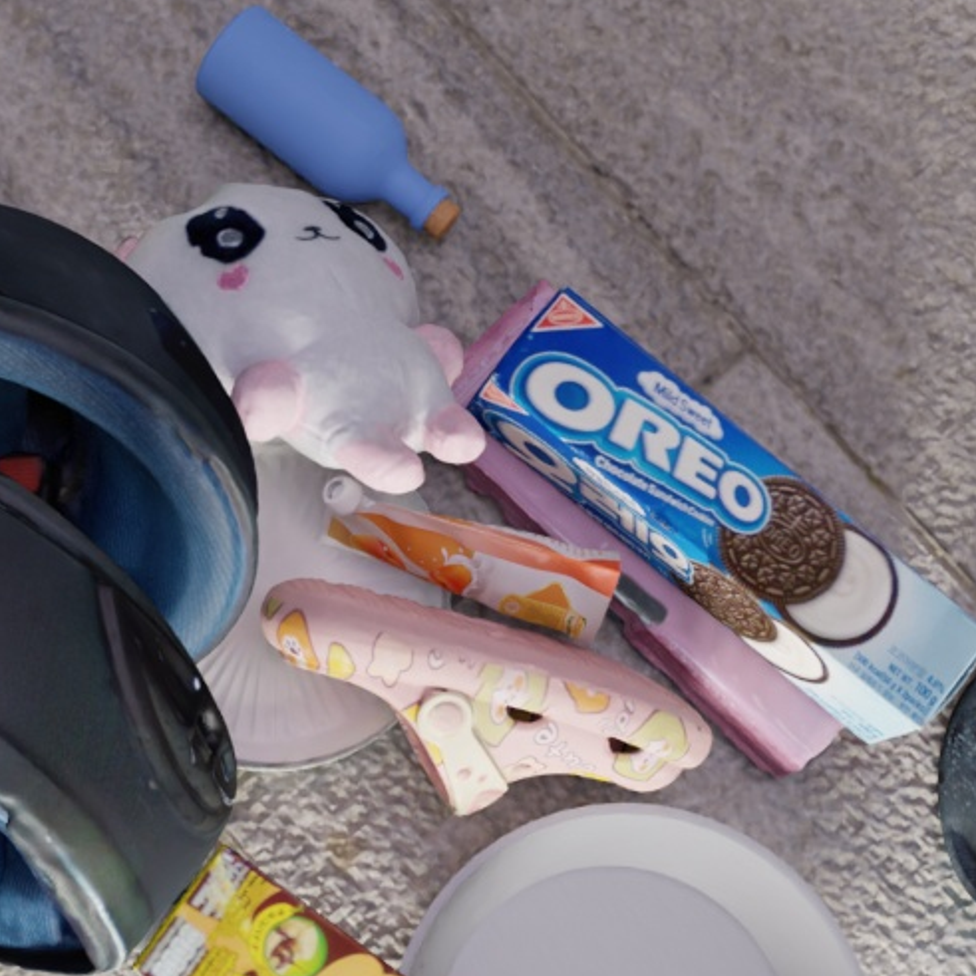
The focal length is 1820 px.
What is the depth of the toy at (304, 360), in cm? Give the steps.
Opposite edges: (217, 191), (421, 486)
Real span ≈ 14.7 cm
Span in pixels = √((421 - 217)² + (486 - 191)²) = 359 px
Distance from the camera = focal length × real span / span in pixels = 1820 × 14.7 / 359 = 74.5 cm
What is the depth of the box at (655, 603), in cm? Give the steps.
Opposite edges: (496, 321), (787, 776)
Real span ≈ 23.8 cm
Span in pixels = √((787 - 496)² + (776 - 321)²) = 540 px
Distance from the camera = focal length × real span / span in pixels = 1820 × 23.8 / 540 = 80.2 cm
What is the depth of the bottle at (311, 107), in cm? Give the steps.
Opposite edges: (214, 38), (452, 226)
Real span ≈ 13.6 cm
Span in pixels = √((452 - 214)² + (226 - 38)²) = 303 px
Distance from the camera = focal length × real span / span in pixels = 1820 × 13.6 / 303 = 81.7 cm
